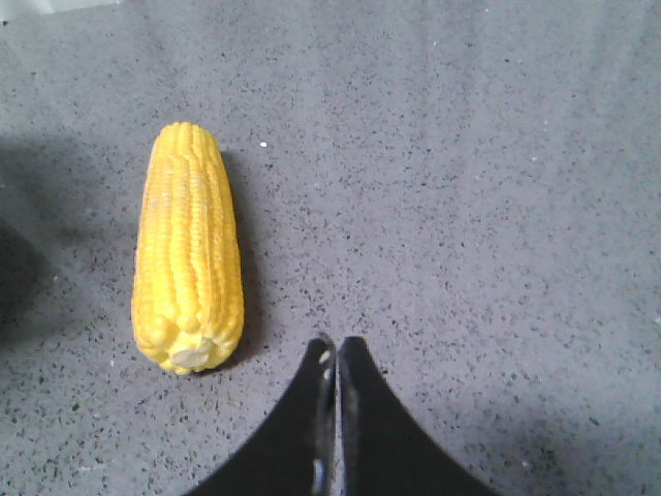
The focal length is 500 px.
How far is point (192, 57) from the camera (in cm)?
43.8
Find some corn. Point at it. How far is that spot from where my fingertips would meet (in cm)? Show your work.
Where the fingertips would meet: at (337, 374), depth ≈ 11.7 cm
Corn: at (187, 304), depth ≈ 21.9 cm
Ahead = object depth - fingertip depth = 21.9 - 11.7 = 10.2 cm
Right of the fingertips ≈ -6.4 cm
Down from the fingertips ≈ -0.3 cm
Distance = √(ahead² + right² + down²) = √(10.2² + (-6.4)² + (-0.3)²) = 12.0 cm
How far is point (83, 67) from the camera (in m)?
0.45
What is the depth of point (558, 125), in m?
0.34
